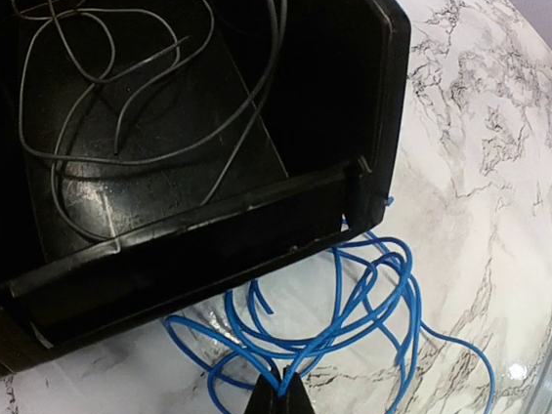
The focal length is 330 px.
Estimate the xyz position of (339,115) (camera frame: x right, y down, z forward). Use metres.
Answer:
(0.018, -0.026, 0.089)

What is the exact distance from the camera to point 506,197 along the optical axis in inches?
6.73

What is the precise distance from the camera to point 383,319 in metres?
0.123

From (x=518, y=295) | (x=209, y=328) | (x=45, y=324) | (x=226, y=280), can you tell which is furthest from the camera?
(x=518, y=295)

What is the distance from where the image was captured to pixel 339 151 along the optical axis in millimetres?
95

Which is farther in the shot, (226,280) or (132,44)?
(132,44)

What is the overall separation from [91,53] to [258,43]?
2.98 inches

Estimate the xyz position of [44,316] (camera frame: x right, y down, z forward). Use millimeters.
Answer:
(-54, 25, 60)

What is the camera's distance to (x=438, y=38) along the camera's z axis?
0.656 ft

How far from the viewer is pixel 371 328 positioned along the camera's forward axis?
0.121 meters

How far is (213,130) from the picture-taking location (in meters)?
0.126

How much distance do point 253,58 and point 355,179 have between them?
70 millimetres

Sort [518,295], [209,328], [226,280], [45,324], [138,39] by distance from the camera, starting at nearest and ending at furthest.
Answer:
[45,324], [226,280], [209,328], [138,39], [518,295]

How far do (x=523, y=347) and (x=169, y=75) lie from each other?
236 mm

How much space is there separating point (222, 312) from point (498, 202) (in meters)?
0.167

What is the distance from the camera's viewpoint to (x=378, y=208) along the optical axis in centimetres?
9.5

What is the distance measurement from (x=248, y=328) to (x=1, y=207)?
91 mm

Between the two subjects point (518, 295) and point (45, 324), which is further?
point (518, 295)

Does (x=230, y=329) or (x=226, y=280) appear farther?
(x=230, y=329)

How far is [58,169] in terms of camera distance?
0.104m

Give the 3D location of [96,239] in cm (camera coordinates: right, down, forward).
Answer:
(-6.1, 1.1, 10.1)

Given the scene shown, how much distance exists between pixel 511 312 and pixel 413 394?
8.2 cm

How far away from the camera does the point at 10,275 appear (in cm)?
6.5
